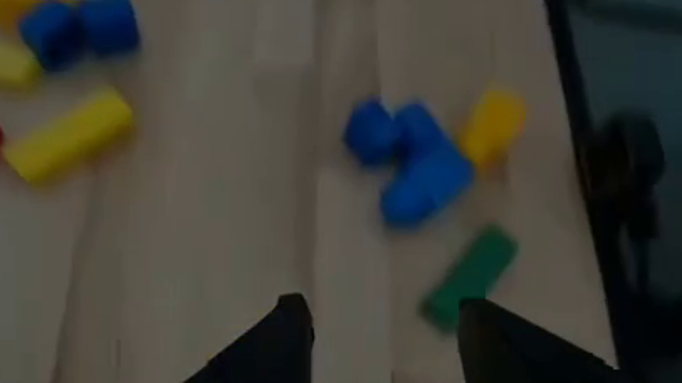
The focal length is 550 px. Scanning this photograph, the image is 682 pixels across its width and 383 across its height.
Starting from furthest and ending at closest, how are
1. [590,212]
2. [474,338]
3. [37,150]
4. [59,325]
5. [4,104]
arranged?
[590,212] > [4,104] > [37,150] > [59,325] > [474,338]

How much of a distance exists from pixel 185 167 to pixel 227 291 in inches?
3.41

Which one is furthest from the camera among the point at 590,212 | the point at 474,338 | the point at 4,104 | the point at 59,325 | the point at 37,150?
the point at 590,212

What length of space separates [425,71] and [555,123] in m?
0.107

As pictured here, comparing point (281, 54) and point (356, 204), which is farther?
point (281, 54)

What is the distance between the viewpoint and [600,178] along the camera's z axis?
375 millimetres

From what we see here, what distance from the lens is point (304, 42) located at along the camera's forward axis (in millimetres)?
410

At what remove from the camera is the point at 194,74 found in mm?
380

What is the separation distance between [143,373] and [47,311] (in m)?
0.063

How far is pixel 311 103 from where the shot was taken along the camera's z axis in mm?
387

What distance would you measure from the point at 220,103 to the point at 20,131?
4.89 inches

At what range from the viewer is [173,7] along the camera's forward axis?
40.3 centimetres

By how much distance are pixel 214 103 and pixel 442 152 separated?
0.156 metres

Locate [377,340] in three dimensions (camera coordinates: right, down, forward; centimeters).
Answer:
(2.2, 8.9, 32.0)

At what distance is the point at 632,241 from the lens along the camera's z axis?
380 mm

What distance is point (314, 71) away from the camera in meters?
0.401

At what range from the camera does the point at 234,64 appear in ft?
1.279

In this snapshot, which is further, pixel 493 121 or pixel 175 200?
pixel 493 121

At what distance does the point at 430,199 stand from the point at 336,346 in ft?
0.349

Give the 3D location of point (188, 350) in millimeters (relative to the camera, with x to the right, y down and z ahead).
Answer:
(-85, 89, 298)

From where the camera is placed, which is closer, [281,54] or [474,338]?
[474,338]

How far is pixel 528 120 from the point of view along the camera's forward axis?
418 mm

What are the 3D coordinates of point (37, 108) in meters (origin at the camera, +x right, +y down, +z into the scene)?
(-0.192, -0.052, 0.347)
